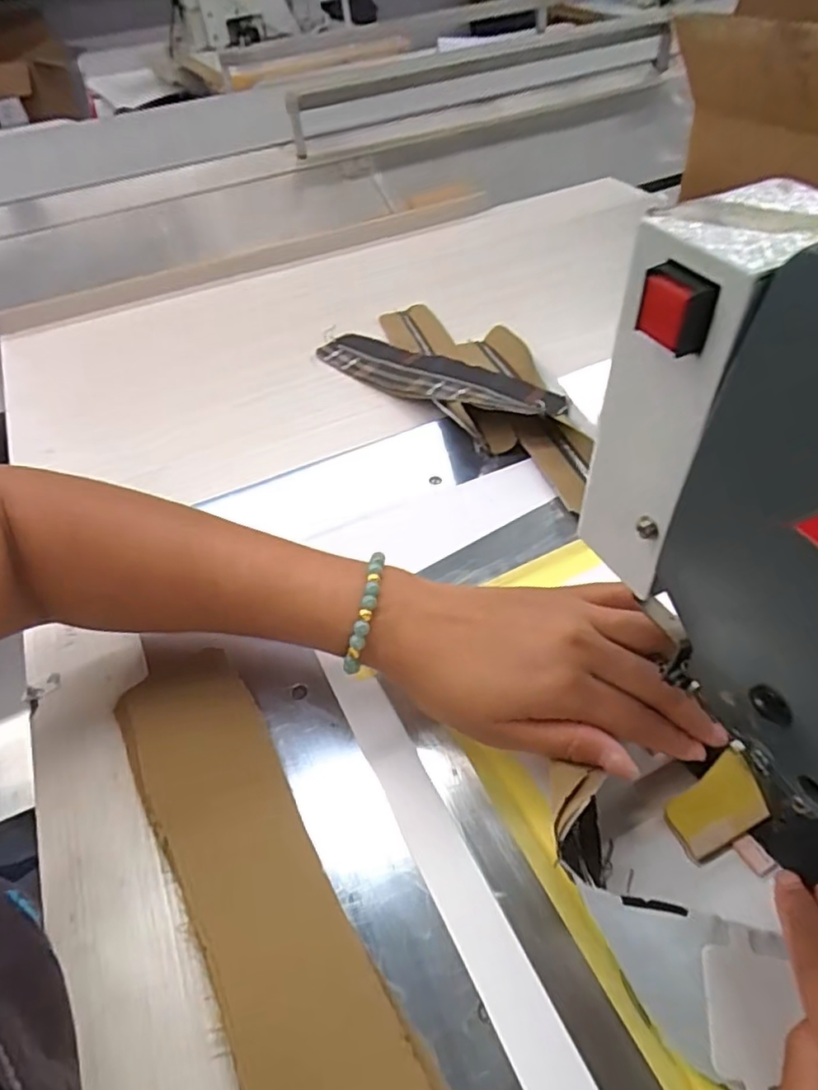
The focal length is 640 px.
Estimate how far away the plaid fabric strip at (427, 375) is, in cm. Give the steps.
Edge pixels: (317, 350), (565, 414)
Actual span ≈ 22.2 cm
Span in the image = √((565 − 317)² + (414 − 350)²) = 256 px
Distance from the camera = focal length × actual span / span in the image = 640 × 22.2 / 256 = 55.5 cm
